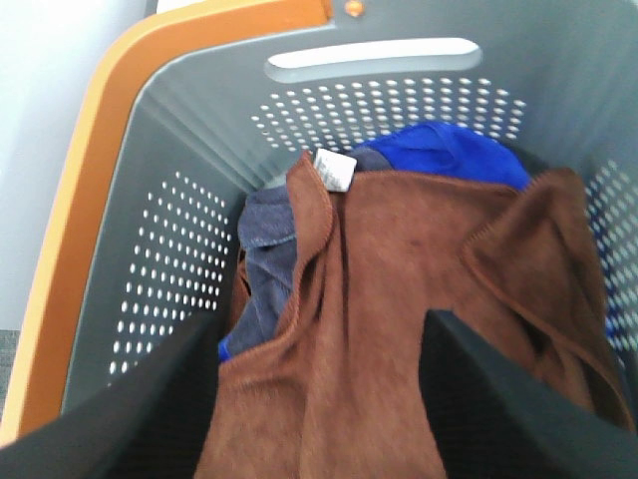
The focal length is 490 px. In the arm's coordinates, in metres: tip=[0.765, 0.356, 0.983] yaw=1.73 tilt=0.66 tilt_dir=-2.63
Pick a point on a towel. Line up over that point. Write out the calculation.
Towel: at (400, 329)
Spot straight below the gripper: (384, 344)
Error right in the picture ≈ 0.008 m
Error up in the picture ≈ 0.009 m
Picture right, in the arm's axes = (cos(yaw), sin(yaw)) = (cos(1.73), sin(1.73)) = (-0.159, 0.987)
Picture up, in the arm's axes = (-sin(yaw), cos(yaw)) = (-0.987, -0.159)
Move = error right * picture right + error up * picture up = 0.008 * (-0.159, 0.987) + 0.009 * (-0.987, -0.159) = (-0.010, 0.006) m
Goal = tip + move = (0.765, 0.356) + (-0.010, 0.006) = (0.755, 0.362) m
Length of the move = sqrt((-0.010)^2 + 0.006^2) = 0.012 m
Lined up before moving (within 0.02 m)? 0.012 < 0.02, so yes
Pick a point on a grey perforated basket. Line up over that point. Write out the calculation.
Grey perforated basket: at (178, 200)
Spot straight below the gripper: (384, 344)
Error right in the picture ≈ -0.125 m
Error up in the picture ≈ 0.087 m
Picture right, in the arm's axes = (cos(yaw), sin(yaw)) = (cos(1.73), sin(1.73)) = (-0.159, 0.987)
Picture up, in the arm's axes = (-sin(yaw), cos(yaw)) = (-0.987, -0.159)
Move = error right * picture right + error up * picture up = -0.125 * (-0.159, 0.987) + 0.087 * (-0.987, -0.159) = (-0.066, -0.137) m
Goal = tip + move = (0.765, 0.356) + (-0.066, -0.137) = (0.699, 0.219) m
Length of the move = sqrt((-0.066)^2 + (-0.137)^2) = 0.152 m
Lined up before moving (within 0.02 m)? 0.152 >= 0.02, so no
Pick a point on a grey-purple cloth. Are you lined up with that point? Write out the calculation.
Grey-purple cloth: at (270, 248)
Spot straight below the gripper: (384, 344)
Error right in the picture ≈ -0.076 m
Error up in the picture ≈ 0.061 m
Picture right, in the arm's axes = (cos(yaw), sin(yaw)) = (cos(1.73), sin(1.73)) = (-0.159, 0.987)
Picture up, in the arm's axes = (-sin(yaw), cos(yaw)) = (-0.987, -0.159)
Move = error right * picture right + error up * picture up = -0.076 * (-0.159, 0.987) + 0.061 * (-0.987, -0.159) = (-0.048, -0.085) m
Goal = tip + move = (0.765, 0.356) + (-0.048, -0.085) = (0.717, 0.271) m
Length of the move = sqrt((-0.048)^2 + (-0.085)^2) = 0.098 m
Lined up (within 0.02 m)? 0.098 >= 0.02, so no
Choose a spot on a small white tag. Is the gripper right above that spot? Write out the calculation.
Small white tag: at (335, 170)
Spot straight below the gripper: (384, 344)
Error right in the picture ≈ -0.032 m
Error up in the picture ≈ 0.112 m
Picture right, in the arm's axes = (cos(yaw), sin(yaw)) = (cos(1.73), sin(1.73)) = (-0.159, 0.987)
Picture up, in the arm's axes = (-sin(yaw), cos(yaw)) = (-0.987, -0.159)
Move = error right * picture right + error up * picture up = -0.032 * (-0.159, 0.987) + 0.112 * (-0.987, -0.159) = (-0.105, -0.049) m
Goal = tip + move = (0.765, 0.356) + (-0.105, -0.049) = (0.660, 0.307) m
Length of the move = sqrt((-0.105)^2 + (-0.049)^2) = 0.116 m
Lined up (within 0.02 m)? 0.116 >= 0.02, so no
